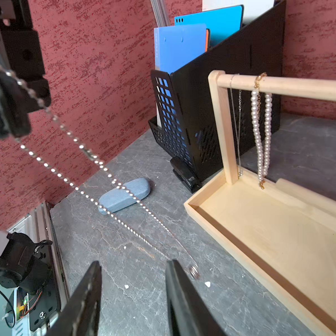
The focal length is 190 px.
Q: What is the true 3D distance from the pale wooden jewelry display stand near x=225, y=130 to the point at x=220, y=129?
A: 1.0 cm
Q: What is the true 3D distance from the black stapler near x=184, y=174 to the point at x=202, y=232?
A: 13.6 cm
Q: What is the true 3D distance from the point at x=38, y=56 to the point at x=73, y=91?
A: 56.3 cm
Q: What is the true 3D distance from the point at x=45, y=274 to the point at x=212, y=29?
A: 64.9 cm
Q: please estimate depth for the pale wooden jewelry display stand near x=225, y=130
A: 38.2 cm
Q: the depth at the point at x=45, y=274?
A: 42.1 cm
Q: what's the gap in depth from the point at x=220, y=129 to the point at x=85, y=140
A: 30.3 cm
